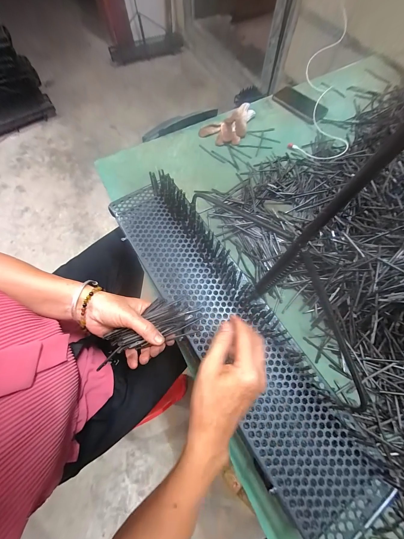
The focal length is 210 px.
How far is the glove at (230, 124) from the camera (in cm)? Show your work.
Edges: (198, 135), (249, 105)
Physical size: about 17.0 cm
Size in the image = sqrt((249 - 198)^2 + (135 - 105)^2) = 59 px
Depth = focal length * physical size / size in the image = 210 * 17.0 / 59 = 60.5 cm
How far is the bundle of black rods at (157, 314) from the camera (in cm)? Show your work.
Edges: (97, 370), (201, 308)
Physical size: about 18.0 cm
Size in the image = sqrt((201 - 97)^2 + (370 - 308)^2) = 121 px
Depth = focal length * physical size / size in the image = 210 * 18.0 / 121 = 31.2 cm
